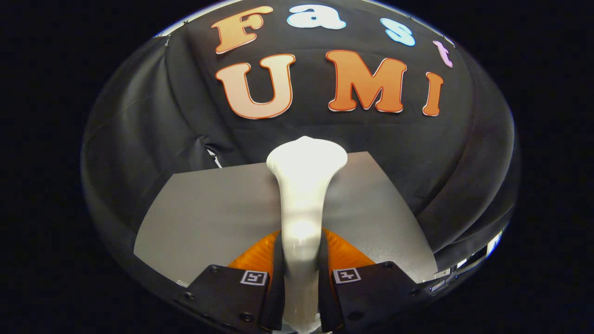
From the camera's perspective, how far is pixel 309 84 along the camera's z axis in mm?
536

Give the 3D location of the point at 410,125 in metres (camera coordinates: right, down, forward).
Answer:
(0.581, -0.292, 0.609)

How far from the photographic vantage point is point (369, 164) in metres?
0.276

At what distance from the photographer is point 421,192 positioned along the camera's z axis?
0.942 meters

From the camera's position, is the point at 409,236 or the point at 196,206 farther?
the point at 196,206

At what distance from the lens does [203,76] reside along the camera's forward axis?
492 millimetres

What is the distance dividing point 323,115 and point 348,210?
57.7cm

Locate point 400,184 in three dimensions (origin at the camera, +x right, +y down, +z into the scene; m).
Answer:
(0.699, 0.090, 0.905)

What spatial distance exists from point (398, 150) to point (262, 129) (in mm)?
749

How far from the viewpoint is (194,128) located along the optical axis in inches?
26.79

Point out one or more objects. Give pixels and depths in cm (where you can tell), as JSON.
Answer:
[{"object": "flat grey sheet", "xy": [218, 208], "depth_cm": 21.3}, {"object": "black cloth wall", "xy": [152, 116]}, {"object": "white garment steamer", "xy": [304, 185]}]

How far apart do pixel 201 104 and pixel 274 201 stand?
2.601 ft

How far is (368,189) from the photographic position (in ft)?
0.724

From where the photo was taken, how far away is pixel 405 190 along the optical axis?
95.0cm

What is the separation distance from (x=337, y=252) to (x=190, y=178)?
34.8 cm

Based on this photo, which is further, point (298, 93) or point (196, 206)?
point (298, 93)

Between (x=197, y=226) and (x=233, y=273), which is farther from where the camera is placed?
(x=197, y=226)

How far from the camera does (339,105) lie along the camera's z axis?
59.5cm
